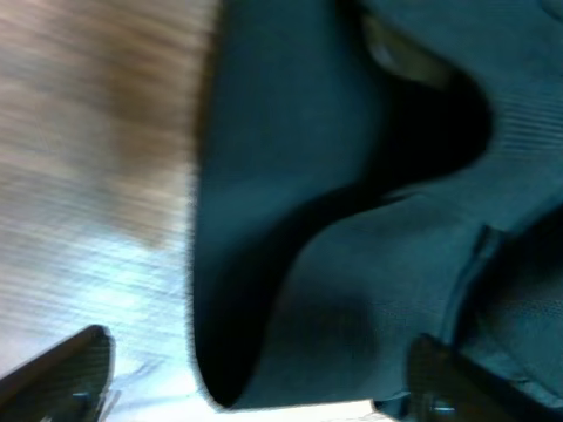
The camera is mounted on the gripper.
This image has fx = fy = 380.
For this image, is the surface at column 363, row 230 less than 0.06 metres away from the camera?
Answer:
No
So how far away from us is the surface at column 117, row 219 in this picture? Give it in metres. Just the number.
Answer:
0.113
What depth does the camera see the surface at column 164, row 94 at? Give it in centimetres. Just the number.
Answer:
10.3
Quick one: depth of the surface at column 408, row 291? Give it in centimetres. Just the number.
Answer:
11.4
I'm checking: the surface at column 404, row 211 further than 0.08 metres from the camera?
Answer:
Yes
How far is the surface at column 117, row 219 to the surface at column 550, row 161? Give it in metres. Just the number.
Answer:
0.120
